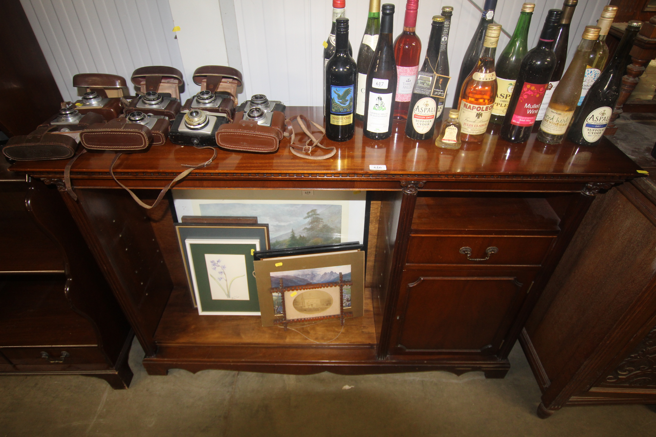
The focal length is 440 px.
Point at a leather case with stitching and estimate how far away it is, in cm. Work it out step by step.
Location: (117, 136)
Edges: (80, 136), (152, 136)
Apparent size = 152 - 80 = 72 px
True size ≈ 14.7 cm
Depth = focal length * true size / apparent size = 440 * 14.7 / 72 = 89.8 cm
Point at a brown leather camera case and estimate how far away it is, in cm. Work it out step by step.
Location: (252, 134)
Edges: (216, 137), (283, 130)
Apparent size = sqrt((283 - 216)^2 + (137 - 130)^2) = 67 px
True size ≈ 13.9 cm
Depth = focal length * true size / apparent size = 440 * 13.9 / 67 = 91.3 cm
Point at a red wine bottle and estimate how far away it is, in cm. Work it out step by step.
Location: (531, 84)
Edges: (512, 141), (557, 9)
Apparent size = sqrt((557 - 512)^2 + (141 - 9)^2) = 139 px
True size ≈ 28.9 cm
Depth = focal length * true size / apparent size = 440 * 28.9 / 139 = 91.5 cm
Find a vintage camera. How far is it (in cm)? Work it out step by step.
Location: (195, 128)
Edges: (168, 132), (227, 122)
Apparent size = sqrt((227 - 168)^2 + (132 - 122)^2) = 60 px
True size ≈ 12.6 cm
Depth = focal length * true size / apparent size = 440 * 12.6 / 60 = 92.4 cm
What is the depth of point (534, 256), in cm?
104.6
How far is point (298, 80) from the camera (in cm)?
115.8
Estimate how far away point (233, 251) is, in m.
1.285
